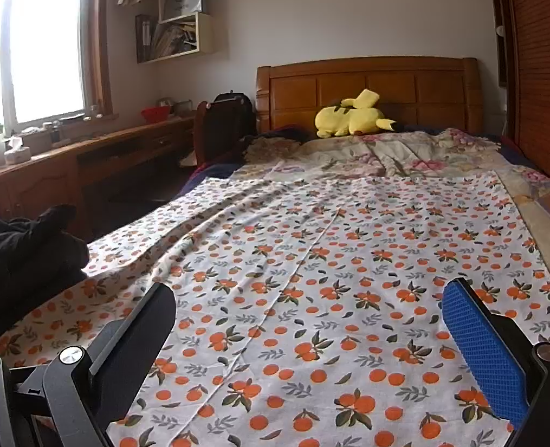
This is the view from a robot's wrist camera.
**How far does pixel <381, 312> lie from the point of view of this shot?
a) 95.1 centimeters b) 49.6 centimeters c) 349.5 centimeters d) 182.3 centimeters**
b

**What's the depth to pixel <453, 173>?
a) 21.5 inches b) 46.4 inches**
b

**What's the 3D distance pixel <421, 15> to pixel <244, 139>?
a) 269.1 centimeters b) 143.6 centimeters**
b

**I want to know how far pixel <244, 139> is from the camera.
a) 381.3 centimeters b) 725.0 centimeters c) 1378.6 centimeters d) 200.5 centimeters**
d

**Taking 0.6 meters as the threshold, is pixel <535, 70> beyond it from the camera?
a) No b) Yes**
b

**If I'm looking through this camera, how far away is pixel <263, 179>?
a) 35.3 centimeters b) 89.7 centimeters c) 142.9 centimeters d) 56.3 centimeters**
c

